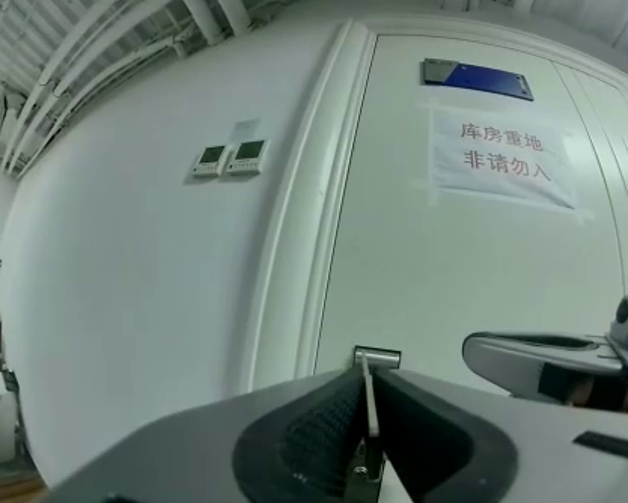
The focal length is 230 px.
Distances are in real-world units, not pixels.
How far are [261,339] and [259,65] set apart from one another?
819 millimetres

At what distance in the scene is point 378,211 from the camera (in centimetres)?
37.1

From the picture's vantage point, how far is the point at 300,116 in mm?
495

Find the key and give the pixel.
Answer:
(372, 416)

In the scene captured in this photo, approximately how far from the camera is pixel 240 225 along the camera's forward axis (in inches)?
17.67

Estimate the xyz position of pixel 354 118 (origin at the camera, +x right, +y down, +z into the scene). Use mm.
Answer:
(79, -291, 450)

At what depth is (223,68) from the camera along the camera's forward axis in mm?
728

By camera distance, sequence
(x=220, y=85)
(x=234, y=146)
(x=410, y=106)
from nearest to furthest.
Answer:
(x=410, y=106)
(x=234, y=146)
(x=220, y=85)

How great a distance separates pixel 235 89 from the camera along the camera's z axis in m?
0.634

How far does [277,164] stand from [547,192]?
538 mm

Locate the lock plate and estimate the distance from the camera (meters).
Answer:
(377,360), 0.297 meters

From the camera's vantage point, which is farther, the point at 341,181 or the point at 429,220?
the point at 341,181

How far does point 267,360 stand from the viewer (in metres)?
0.332

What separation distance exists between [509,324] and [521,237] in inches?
5.87

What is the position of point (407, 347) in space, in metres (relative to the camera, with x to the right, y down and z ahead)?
(0.132, 0.141, 0.295)

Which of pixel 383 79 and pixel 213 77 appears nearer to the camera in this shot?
pixel 383 79

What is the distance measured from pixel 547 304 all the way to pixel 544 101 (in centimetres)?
51.5

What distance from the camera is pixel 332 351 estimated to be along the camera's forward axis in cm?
32.7

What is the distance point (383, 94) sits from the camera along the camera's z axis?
45.6 cm
